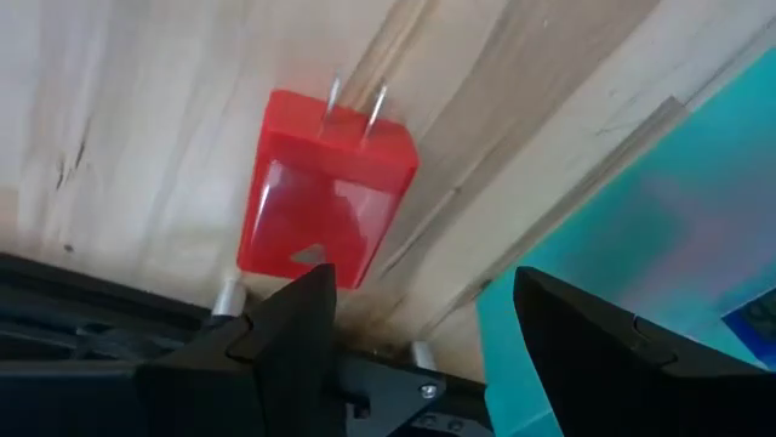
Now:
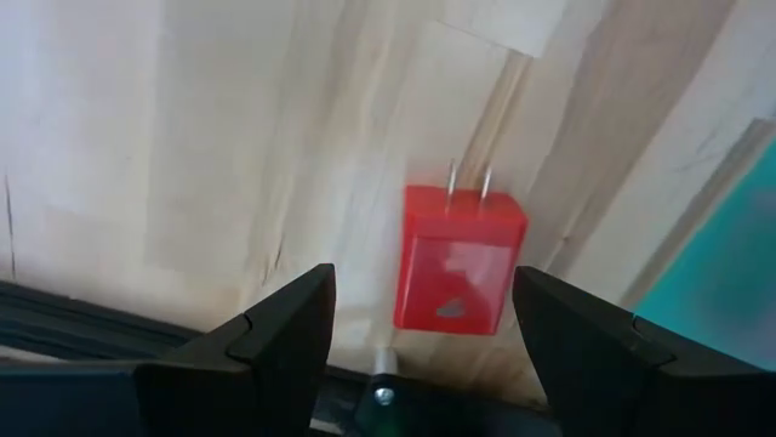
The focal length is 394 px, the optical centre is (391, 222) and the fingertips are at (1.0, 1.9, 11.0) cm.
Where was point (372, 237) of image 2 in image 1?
[223, 147]
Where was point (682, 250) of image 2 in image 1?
[566, 219]
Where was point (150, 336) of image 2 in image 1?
out of view
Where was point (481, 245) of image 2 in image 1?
[358, 185]
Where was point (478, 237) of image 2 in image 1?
[356, 173]
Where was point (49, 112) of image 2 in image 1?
out of view
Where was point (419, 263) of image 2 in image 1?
[275, 194]
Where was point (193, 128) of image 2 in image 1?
out of view
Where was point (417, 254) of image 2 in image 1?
[274, 182]
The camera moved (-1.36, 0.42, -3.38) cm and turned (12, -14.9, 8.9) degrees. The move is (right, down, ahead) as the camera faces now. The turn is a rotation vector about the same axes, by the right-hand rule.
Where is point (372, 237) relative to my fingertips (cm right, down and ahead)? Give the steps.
Match in image 1: (223, 147)
Lens distortion: small
With the camera's turn undone = (223, 147) rotated by (-12, 14.9, -8.9) degrees = (333, 250)
Parallax in x = 333 - 372 = -39 px
Pixels from centre = 333 - 391 = -58 px
Depth = (focal length * move right - pixels from centre * move ahead) / parallax = (394 * (-1.36) - (-58) * (-3.38)) / (-39) = (-535.84 - 196.04) / (-39) = -731.88 / (-39) = 18.8 cm
Right of the camera = (x - centre x) * depth / focal length = (372 - 391) * 18.8 / 394 = -0.9 cm
Down from the camera = (y - centre y) * depth / focal length = (237 - 222) * 18.8 / 394 = 0.7 cm
From the fingertips = (right, down, depth) - fingertips = (-0.9, 0.7, 18.8) - (1.0, 1.9, 11.0) = (-1.9, -1.2, 7.8) cm
Between the fingers? no
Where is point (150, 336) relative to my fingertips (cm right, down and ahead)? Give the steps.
Match in image 1: out of view, so can't triangulate
Depth by eye: about 20.0 cm
Right of the camera = (x - centre x) * depth / focal length = (150 - 391) * 20.0 / 394 = -12.2 cm
Down from the camera = (y - centre y) * depth / focal length = (336 - 222) * 20.0 / 394 = 5.8 cm
From the fingertips = (right, down, depth) - fingertips = (-12.2, 5.8, 20.0) - (1.0, 1.9, 11.0) = (-13.2, 3.9, 9.0) cm
Between the fingers? no
